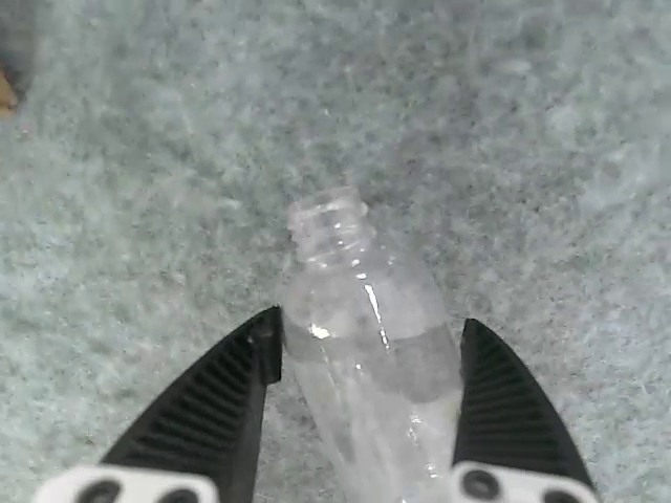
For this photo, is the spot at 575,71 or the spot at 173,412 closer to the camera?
spot at 173,412
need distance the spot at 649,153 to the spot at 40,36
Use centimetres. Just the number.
17.0
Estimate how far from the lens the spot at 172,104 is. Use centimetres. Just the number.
13.1
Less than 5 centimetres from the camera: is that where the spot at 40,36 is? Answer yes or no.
No.
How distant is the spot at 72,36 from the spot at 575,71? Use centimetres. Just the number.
13.4
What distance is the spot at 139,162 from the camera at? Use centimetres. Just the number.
13.5
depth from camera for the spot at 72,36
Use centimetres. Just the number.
12.6
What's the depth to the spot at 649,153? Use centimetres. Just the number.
13.2
